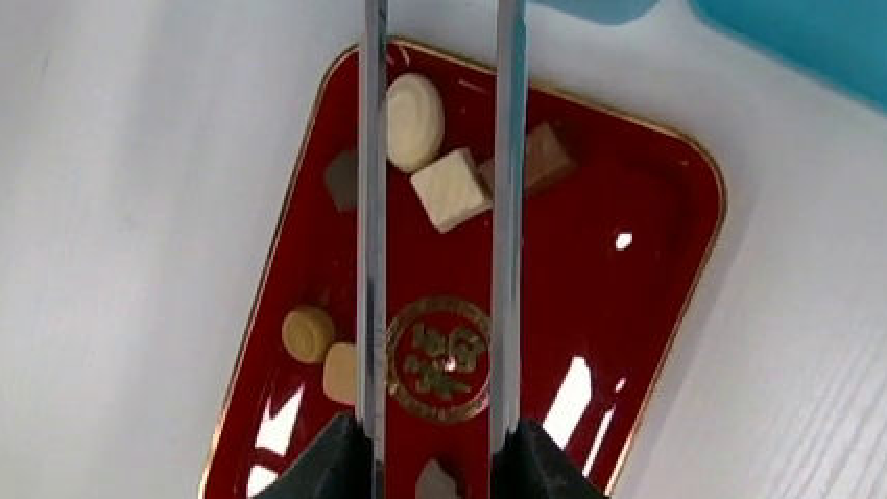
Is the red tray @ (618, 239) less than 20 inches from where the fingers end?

Yes

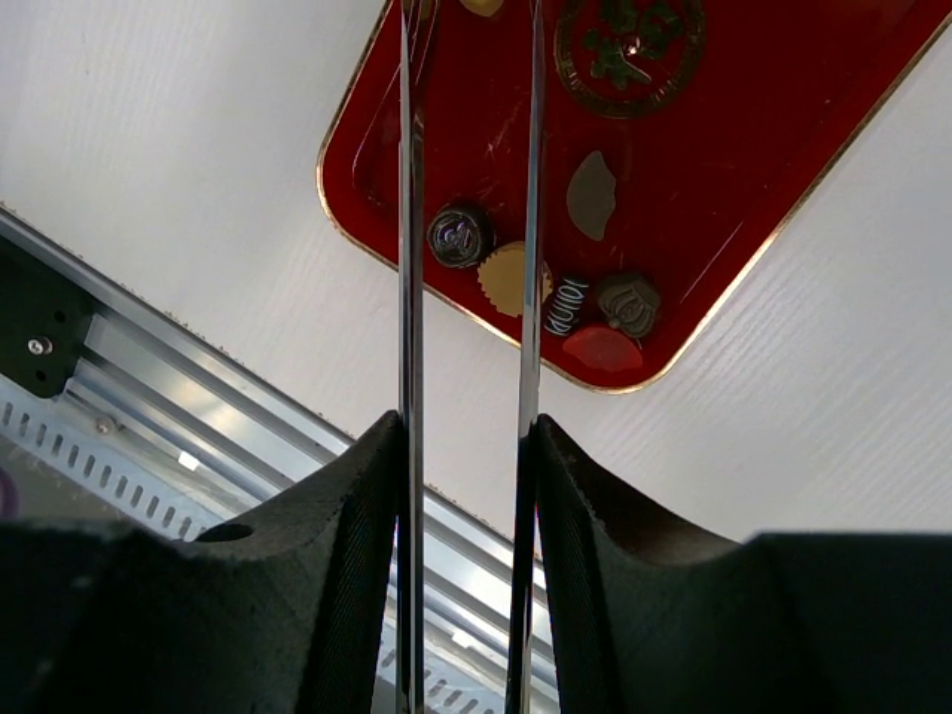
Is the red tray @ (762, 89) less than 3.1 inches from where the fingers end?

No

